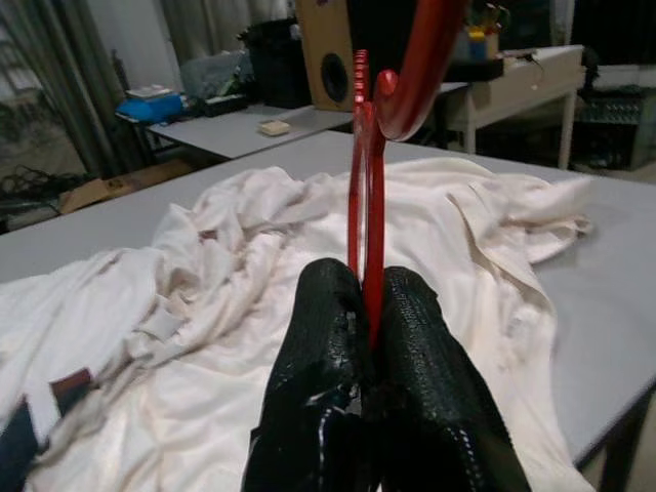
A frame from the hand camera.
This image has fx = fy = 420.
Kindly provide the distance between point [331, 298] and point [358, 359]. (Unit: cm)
Approximately 1.5 centimetres.
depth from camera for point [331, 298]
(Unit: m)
Close to 0.074 metres.
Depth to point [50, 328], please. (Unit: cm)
30.0 centimetres, roughly.
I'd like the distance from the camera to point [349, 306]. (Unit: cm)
About 7.2 centimetres from the camera.
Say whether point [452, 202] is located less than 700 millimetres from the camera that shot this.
Yes
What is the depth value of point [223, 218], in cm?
Its depth is about 43.6 centimetres.
